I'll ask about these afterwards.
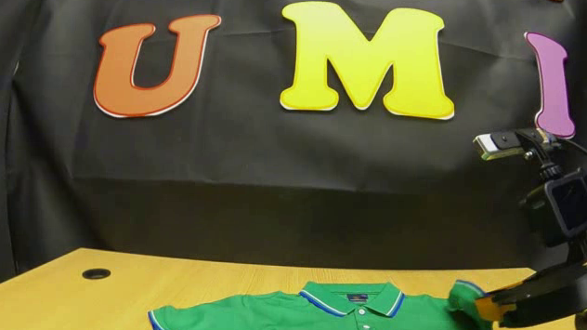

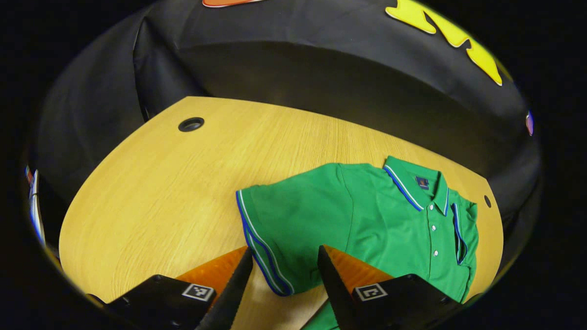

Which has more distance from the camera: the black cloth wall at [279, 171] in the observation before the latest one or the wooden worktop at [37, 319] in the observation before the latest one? the black cloth wall
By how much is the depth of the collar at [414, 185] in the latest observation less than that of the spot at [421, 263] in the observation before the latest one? 31.9 centimeters
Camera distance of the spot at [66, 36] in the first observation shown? 55.1 centimeters
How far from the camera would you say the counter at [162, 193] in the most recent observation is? 15.3 centimeters
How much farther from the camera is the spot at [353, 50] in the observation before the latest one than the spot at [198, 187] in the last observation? 37.4 centimeters
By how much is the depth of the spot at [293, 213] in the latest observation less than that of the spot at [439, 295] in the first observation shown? 23.3 centimeters
